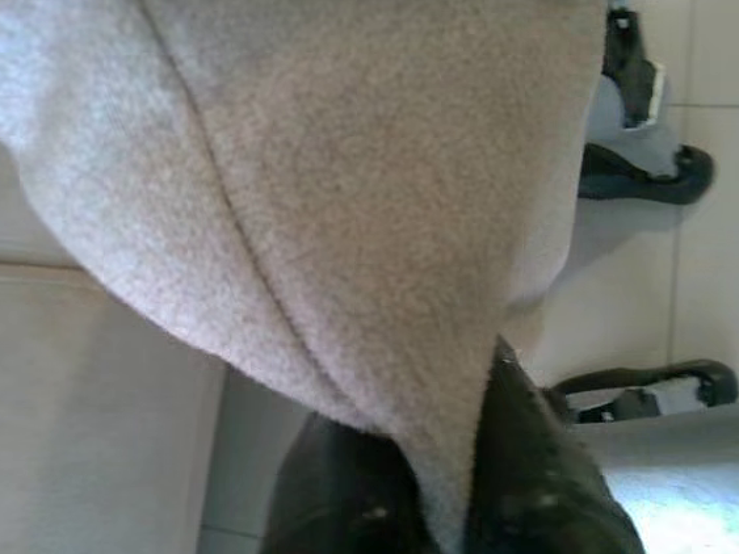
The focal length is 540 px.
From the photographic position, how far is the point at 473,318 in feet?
0.21

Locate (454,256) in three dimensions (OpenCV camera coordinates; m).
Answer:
(0.010, -0.002, 0.062)

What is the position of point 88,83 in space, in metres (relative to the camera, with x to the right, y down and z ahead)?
(-0.032, -0.022, 0.060)

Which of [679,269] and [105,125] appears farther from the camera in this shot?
[679,269]

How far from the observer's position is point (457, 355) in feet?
0.20

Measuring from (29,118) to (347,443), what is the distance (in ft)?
0.18

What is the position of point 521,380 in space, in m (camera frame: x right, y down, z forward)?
(0.019, 0.013, 0.066)

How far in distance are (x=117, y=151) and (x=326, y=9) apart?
29 mm

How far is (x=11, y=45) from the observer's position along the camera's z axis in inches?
2.51

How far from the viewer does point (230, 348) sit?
61 millimetres

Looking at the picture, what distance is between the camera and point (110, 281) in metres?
0.06

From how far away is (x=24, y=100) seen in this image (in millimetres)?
65

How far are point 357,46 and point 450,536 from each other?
0.187 feet

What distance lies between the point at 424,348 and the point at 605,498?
25 millimetres

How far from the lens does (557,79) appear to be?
0.08m

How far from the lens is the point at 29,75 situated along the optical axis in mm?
63

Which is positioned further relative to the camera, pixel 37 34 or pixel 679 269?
pixel 679 269

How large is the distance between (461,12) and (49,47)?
0.05 metres

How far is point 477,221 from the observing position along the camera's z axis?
0.07m

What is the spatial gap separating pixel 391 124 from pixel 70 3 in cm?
3.8
